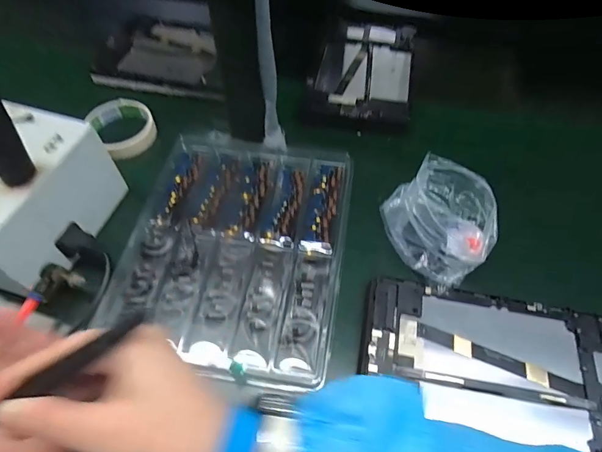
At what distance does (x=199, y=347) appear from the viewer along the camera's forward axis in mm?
364

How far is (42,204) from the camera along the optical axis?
1.216 ft

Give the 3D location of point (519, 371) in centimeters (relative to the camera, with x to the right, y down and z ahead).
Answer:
(19.0, 12.7, 34.7)

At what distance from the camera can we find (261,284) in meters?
0.402

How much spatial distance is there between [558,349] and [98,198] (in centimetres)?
48.0

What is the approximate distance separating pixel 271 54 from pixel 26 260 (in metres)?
0.314

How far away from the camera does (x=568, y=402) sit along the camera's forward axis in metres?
0.328

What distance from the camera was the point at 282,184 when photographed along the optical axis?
47.8 cm

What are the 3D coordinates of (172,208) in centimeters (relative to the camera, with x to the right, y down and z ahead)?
(-14.7, -2.0, 45.6)

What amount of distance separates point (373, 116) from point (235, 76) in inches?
7.49

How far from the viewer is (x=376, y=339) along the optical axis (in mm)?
355

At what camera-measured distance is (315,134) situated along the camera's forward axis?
526 millimetres

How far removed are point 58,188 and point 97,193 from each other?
5.2 centimetres

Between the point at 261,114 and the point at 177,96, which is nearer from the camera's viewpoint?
the point at 261,114

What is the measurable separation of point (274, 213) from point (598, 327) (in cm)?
33.1

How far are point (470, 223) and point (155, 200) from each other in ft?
1.144

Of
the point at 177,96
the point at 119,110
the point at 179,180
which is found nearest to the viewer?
the point at 179,180

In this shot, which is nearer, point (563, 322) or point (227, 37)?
point (563, 322)

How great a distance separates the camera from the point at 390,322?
36.3 cm

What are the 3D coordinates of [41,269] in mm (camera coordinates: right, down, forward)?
(-252, 42, 386)

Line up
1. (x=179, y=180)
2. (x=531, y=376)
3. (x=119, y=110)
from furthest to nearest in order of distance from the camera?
(x=119, y=110)
(x=179, y=180)
(x=531, y=376)

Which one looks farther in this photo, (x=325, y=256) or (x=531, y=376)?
(x=325, y=256)

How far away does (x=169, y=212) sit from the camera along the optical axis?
0.453 m
